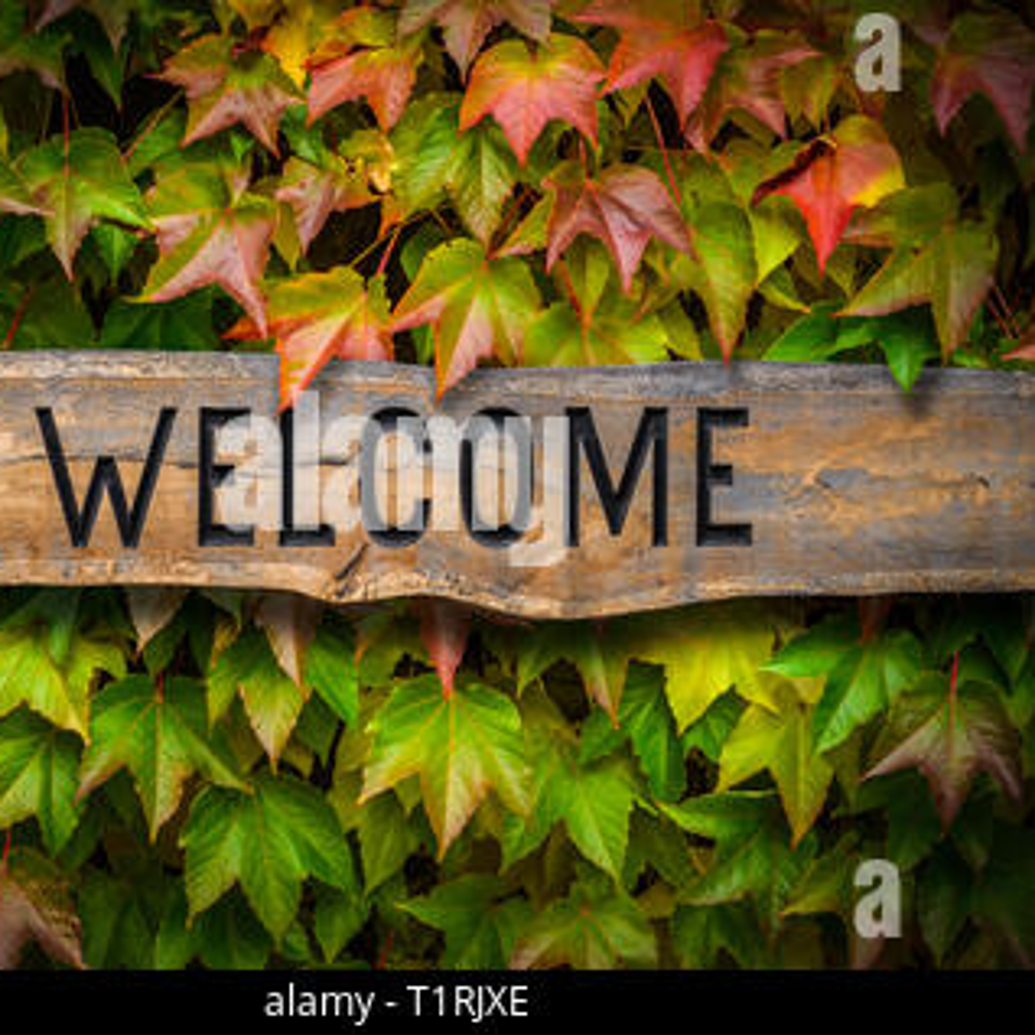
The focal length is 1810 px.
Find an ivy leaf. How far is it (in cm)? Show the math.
Pixel: (450, 753)
Edges: (372, 724), (528, 782)
Apparent size = sqrt((528 - 372)^2 + (782 - 724)^2) = 166 px
Real size ≈ 10.6 cm
Distance from the camera = focal length * real size / apparent size = 1810 * 10.6 / 166 = 115.6 cm
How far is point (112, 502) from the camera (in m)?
1.154
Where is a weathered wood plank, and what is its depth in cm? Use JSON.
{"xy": [795, 480], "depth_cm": 115.3}
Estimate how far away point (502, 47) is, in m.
1.125
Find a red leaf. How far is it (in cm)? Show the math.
Pixel: (209, 239)
Edges: (183, 170), (262, 336)
Apparent size = sqrt((262 - 183)^2 + (336 - 170)^2) = 184 px
Real size ≈ 11.6 cm
Distance from the camera = focal length * real size / apparent size = 1810 * 11.6 / 184 = 114.1 cm
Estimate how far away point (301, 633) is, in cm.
117.1
